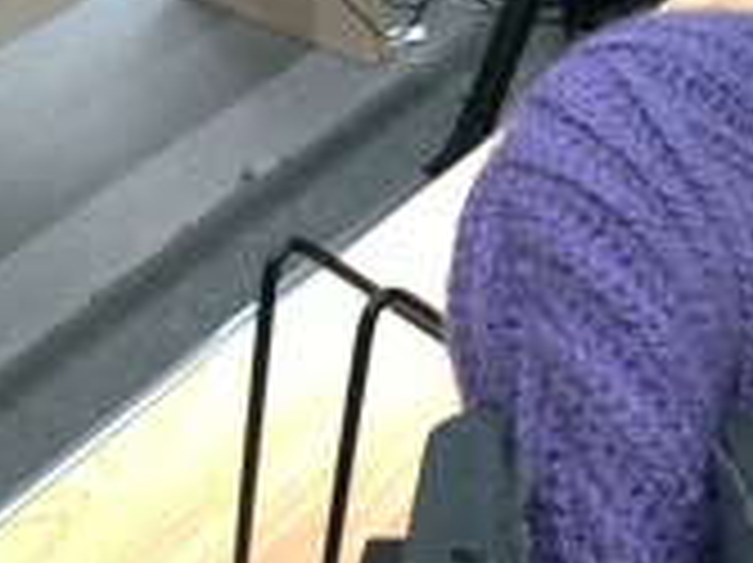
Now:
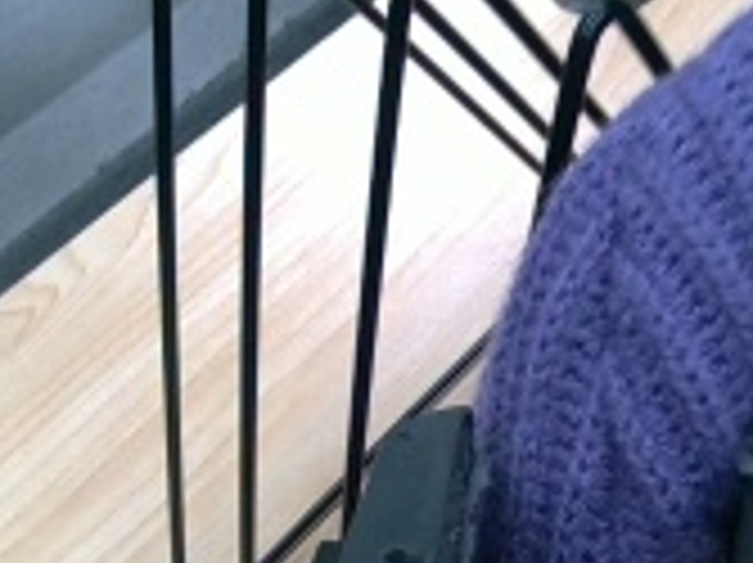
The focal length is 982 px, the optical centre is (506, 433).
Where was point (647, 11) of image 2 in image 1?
hidden
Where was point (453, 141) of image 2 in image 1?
hidden
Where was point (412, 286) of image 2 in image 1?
hidden
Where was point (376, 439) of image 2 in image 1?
out of view
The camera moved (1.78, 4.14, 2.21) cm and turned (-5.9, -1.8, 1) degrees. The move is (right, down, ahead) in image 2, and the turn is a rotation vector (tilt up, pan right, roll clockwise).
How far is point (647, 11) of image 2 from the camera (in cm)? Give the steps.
Match in image 1: hidden, so can't triangulate
Depth ≈ 40.9 cm
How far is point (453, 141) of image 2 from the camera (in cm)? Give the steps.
Match in image 1: hidden, so can't triangulate
Depth ≈ 38.0 cm
